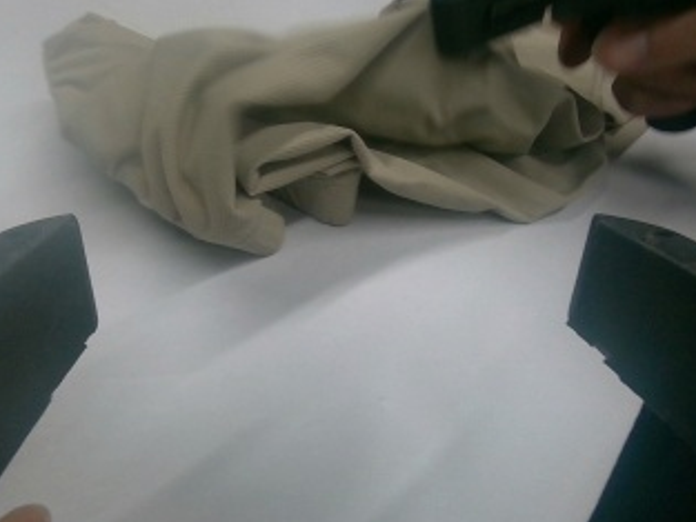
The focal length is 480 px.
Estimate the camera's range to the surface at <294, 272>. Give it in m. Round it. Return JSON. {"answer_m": 0.17}
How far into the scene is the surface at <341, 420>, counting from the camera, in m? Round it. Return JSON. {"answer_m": 0.13}
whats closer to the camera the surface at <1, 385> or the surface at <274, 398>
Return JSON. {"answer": "surface at <1, 385>"}
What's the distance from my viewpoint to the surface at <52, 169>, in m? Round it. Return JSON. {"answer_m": 0.18}
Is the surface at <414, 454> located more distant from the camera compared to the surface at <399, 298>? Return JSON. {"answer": false}
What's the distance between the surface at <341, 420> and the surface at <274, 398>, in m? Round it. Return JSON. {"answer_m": 0.02}
